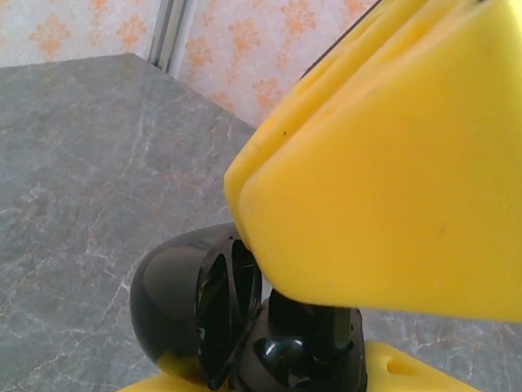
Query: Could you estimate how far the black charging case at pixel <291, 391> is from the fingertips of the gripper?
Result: ~31 millimetres
